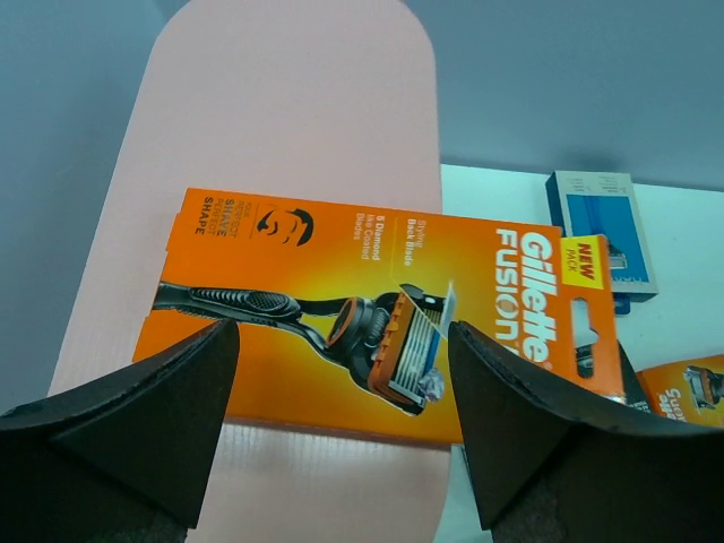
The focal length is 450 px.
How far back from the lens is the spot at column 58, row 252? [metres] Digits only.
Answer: 0.367
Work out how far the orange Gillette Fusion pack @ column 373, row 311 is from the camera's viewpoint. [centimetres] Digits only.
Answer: 18.3
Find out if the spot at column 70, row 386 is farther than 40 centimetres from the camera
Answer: no
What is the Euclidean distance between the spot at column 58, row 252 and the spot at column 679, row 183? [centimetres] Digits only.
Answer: 81.6
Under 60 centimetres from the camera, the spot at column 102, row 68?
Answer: yes
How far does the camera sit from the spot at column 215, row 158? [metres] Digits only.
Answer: 0.246
